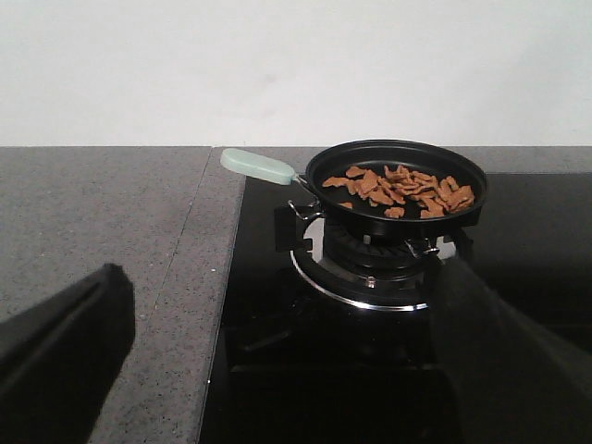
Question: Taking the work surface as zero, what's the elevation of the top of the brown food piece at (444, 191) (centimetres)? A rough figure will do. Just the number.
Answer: 8

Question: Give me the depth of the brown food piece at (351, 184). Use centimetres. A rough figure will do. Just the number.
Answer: 44

